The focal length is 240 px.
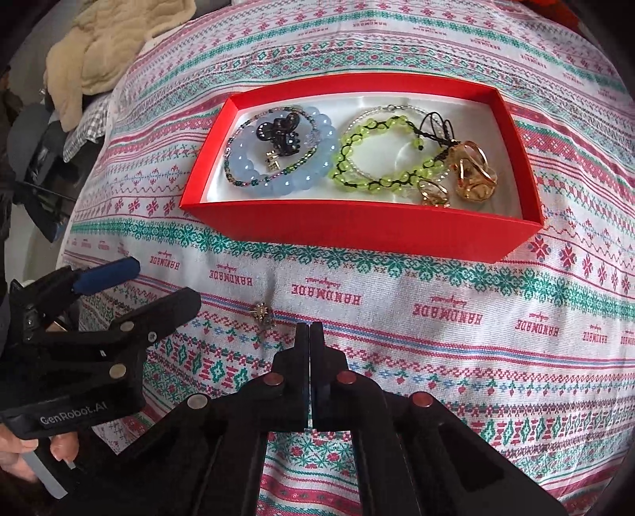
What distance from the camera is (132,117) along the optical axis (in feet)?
0.932

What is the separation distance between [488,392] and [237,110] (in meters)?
0.251

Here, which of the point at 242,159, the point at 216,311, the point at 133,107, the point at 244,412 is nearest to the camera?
the point at 244,412

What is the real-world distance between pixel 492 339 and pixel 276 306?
135 millimetres

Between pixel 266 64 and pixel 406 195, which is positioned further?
pixel 266 64

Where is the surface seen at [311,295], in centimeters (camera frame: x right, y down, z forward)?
(0.0, 1.6, 14.5)

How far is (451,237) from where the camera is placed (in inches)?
3.88

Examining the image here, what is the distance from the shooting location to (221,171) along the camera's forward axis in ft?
0.452

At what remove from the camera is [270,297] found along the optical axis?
6.02 inches

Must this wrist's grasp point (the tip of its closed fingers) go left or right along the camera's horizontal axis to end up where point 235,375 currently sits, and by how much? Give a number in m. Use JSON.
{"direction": "left", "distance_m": 0.052}

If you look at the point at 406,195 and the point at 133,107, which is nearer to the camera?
the point at 406,195

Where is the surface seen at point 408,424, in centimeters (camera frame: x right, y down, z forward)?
(3.0, 4.8, 6.0)

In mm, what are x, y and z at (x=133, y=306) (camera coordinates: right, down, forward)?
(-167, 36, 185)

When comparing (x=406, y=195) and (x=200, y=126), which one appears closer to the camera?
(x=406, y=195)

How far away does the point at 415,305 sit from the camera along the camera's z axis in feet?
0.410

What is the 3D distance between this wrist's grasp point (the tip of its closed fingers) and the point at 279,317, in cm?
2.9

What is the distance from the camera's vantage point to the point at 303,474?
0.364ft

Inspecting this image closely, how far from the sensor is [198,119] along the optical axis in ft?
0.679

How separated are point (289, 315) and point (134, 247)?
17.2cm

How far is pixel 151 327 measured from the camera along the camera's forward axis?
98mm

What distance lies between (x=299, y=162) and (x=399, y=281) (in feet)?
0.274

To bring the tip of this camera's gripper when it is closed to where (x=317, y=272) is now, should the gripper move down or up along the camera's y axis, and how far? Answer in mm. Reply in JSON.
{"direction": "up", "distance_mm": 34}

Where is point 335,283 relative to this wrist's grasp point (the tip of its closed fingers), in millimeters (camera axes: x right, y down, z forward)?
(13, -28, 11)

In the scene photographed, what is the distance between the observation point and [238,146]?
139 mm

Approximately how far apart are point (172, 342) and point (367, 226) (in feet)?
0.546

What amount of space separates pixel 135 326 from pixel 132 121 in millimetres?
415

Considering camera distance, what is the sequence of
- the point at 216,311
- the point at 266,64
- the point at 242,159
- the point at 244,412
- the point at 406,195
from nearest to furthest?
the point at 244,412
the point at 406,195
the point at 242,159
the point at 216,311
the point at 266,64
